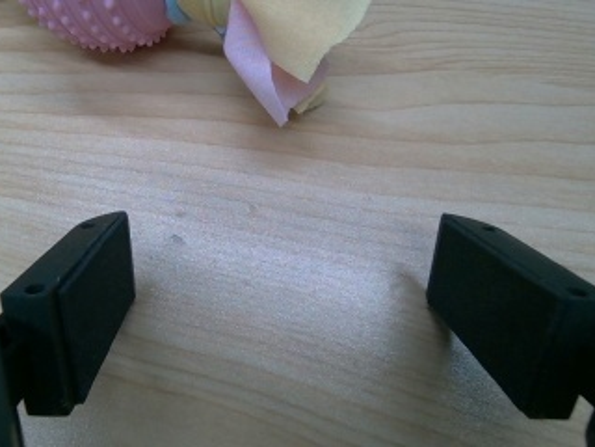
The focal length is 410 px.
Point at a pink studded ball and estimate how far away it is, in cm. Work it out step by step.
Location: (108, 25)
Edge pixels: (45, 26), (170, 26)
Span in the image = 170 - 45 = 125 px
Physical span ~ 3.7 cm
Depth = focal length * physical span / span in the image = 410 * 3.7 / 125 = 12.1 cm
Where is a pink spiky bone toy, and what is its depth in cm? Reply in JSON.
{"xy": [279, 32], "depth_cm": 10.2}
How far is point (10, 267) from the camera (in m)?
0.10
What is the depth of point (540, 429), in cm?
8.4
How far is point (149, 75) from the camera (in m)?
0.14
